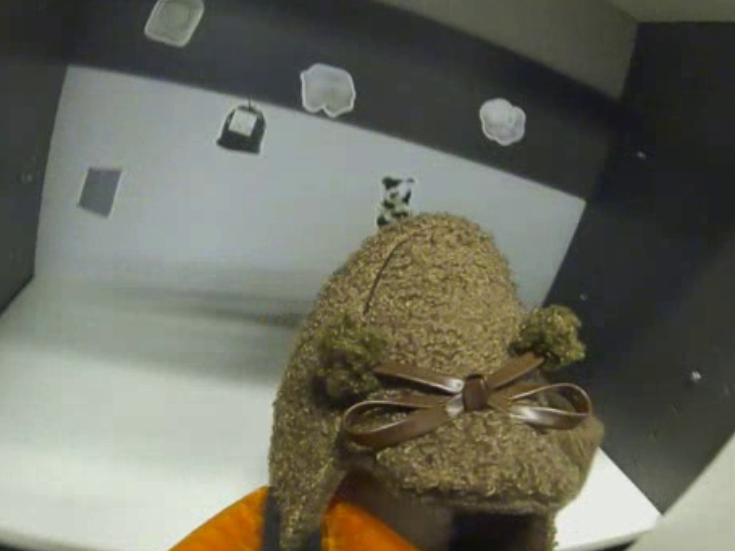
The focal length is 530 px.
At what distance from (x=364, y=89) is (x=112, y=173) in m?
0.216

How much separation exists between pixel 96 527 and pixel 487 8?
499 millimetres

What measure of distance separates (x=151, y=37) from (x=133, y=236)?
185 mm

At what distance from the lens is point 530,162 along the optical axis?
46.2cm

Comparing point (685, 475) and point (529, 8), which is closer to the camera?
point (685, 475)

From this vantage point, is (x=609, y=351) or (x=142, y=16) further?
(x=609, y=351)

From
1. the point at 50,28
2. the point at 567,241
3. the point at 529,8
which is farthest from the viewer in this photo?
the point at 567,241

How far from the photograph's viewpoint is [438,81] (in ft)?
1.316

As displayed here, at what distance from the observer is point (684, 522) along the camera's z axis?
28.2 centimetres

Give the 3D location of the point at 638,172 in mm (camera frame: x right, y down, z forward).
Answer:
(257, -107, 428)

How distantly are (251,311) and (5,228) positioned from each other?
232 millimetres

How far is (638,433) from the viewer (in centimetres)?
36.2

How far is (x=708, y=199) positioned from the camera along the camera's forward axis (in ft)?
1.139

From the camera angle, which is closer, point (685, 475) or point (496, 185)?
point (685, 475)

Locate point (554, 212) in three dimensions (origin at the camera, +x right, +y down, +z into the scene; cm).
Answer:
(19.1, -7.1, 49.6)

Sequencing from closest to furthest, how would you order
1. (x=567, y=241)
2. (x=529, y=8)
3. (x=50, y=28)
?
(x=50, y=28) → (x=529, y=8) → (x=567, y=241)

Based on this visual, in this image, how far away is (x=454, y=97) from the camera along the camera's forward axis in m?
0.412

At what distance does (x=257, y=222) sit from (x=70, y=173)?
0.163 metres

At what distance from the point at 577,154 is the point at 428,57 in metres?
0.189

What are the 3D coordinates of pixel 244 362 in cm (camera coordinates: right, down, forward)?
(-9.7, 8.0, 40.0)

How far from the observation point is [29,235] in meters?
0.346

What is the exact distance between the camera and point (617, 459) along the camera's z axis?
0.374 metres

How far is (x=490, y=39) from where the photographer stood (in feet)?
1.294
